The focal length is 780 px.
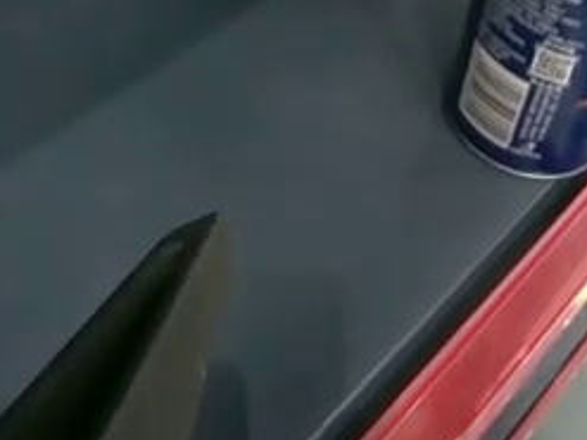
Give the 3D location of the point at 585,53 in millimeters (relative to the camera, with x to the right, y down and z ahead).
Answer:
(87, -50, 225)

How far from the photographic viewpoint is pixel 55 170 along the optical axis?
283 mm

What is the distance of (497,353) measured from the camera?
0.265m

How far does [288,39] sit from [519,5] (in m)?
0.110

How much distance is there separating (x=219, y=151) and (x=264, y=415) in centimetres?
9.7

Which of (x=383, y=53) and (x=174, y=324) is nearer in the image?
(x=174, y=324)

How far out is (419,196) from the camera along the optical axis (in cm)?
27.1

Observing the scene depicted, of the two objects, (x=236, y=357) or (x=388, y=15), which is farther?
(x=388, y=15)

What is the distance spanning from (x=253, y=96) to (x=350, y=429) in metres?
0.129

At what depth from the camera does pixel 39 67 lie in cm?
30.7

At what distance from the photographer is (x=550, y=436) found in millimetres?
1150

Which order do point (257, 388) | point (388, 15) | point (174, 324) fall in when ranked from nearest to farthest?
point (174, 324) < point (257, 388) < point (388, 15)

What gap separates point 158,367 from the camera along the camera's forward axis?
0.102 metres

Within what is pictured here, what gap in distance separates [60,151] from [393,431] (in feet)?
0.478

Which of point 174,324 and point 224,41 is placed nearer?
point 174,324

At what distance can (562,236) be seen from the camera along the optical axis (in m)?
0.269

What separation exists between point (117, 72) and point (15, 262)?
8.1 cm

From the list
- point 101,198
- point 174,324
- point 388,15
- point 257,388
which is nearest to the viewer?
point 174,324

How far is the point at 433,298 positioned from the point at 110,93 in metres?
0.137

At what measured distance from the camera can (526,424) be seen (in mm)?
1097

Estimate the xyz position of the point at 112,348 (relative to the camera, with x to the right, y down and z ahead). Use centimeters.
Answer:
(-2.1, 1.6, 10.3)

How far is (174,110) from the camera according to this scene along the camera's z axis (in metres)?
0.295

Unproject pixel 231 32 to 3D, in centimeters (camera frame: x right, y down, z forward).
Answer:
(-2.1, -7.0, 31.5)
